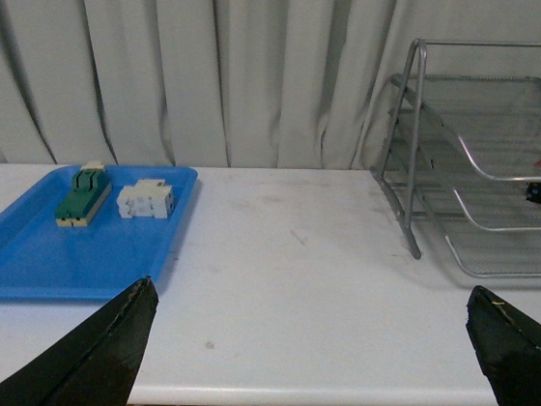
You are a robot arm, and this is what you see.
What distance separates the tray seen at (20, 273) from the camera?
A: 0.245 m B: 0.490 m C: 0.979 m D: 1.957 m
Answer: B: 0.490 m
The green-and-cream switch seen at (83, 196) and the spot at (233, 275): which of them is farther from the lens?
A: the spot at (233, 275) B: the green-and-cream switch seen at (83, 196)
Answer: B: the green-and-cream switch seen at (83, 196)
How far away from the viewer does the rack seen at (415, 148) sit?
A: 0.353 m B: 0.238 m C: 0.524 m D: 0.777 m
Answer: C: 0.524 m
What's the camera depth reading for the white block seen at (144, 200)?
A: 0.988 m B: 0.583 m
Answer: B: 0.583 m
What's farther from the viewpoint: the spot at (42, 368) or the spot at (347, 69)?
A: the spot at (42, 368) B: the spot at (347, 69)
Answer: B: the spot at (347, 69)
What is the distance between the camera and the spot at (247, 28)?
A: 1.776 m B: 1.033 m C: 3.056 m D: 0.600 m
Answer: D: 0.600 m
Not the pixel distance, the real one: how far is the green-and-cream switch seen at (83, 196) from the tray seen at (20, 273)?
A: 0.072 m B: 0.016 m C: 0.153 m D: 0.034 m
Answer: C: 0.153 m
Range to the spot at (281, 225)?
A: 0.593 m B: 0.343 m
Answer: A: 0.593 m
